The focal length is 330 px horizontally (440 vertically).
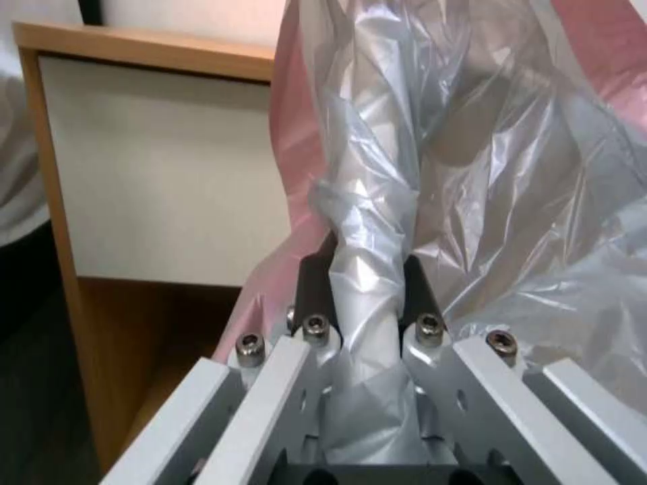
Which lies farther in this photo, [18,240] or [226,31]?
[226,31]

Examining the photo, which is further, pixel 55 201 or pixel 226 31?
pixel 226 31

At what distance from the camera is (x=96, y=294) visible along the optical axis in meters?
0.336

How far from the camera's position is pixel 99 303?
0.342 metres

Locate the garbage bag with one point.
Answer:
(367,283)

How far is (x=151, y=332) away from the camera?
0.487m

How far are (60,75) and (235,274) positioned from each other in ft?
0.587

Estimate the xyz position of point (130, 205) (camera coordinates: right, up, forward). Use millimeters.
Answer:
(-169, 24, 286)

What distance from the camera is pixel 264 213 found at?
11.71 inches

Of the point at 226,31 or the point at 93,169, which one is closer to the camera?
the point at 93,169

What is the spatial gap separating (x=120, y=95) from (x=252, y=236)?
0.133 metres

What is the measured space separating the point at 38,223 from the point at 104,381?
0.464 feet

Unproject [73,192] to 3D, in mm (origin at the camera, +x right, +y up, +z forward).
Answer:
(-214, 31, 279)

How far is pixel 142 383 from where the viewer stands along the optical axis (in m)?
0.464

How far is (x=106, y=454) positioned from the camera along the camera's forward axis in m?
0.382

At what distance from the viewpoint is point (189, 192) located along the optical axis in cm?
28.6

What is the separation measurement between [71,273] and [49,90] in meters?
0.122

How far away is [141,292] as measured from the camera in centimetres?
44.6
